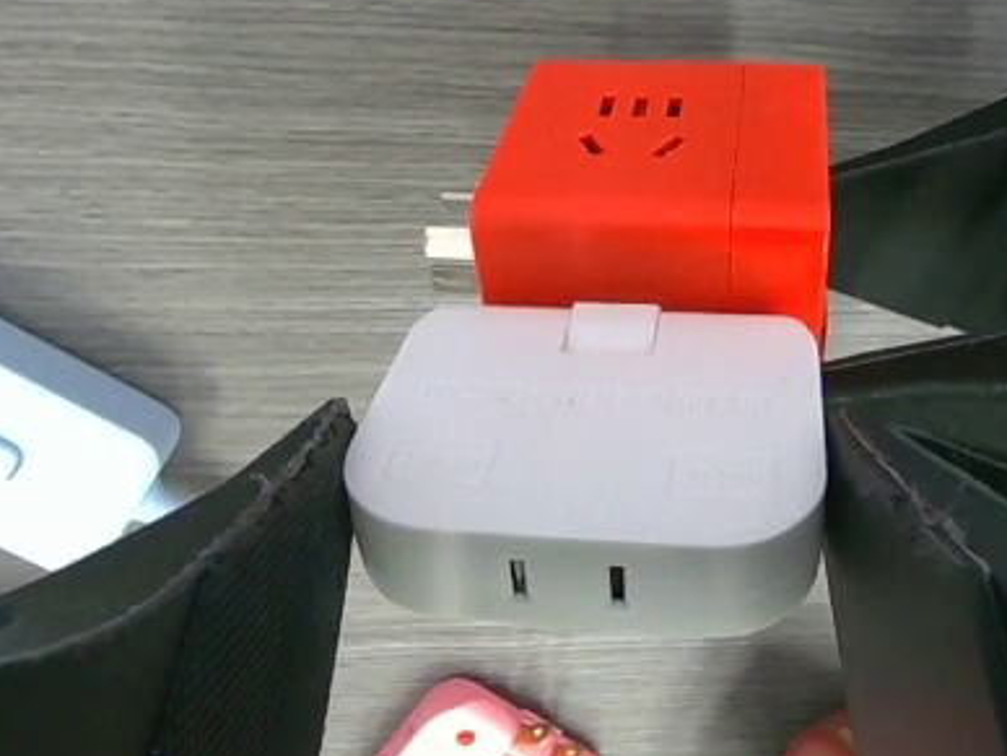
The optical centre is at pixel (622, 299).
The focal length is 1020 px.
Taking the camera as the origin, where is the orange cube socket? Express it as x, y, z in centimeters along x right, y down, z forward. (0.3, -1.9, 16.5)
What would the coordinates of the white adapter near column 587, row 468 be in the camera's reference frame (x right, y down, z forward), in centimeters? (-0.4, 2.1, 12.8)
